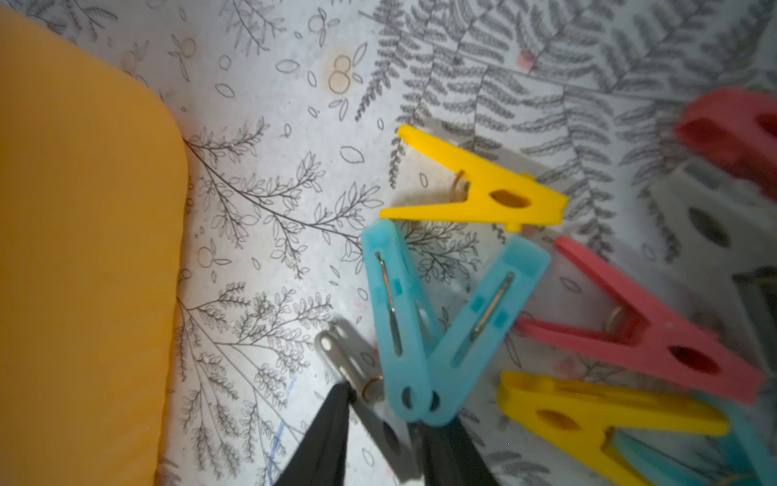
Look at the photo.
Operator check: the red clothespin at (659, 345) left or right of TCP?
Right, that's it.
